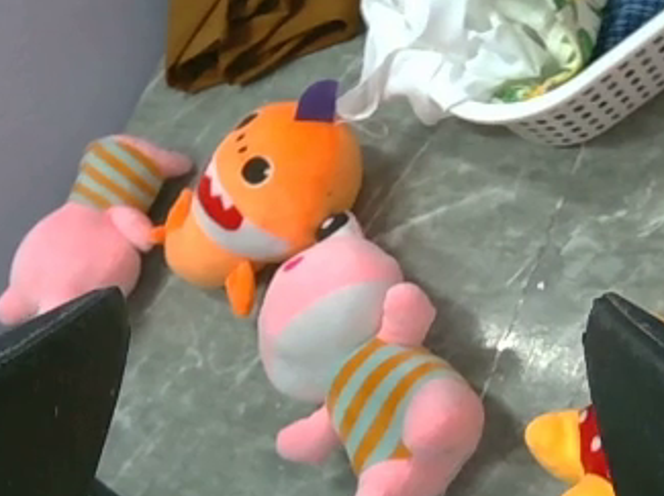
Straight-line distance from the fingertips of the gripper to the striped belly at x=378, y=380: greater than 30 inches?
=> no
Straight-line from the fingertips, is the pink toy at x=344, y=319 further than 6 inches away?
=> yes
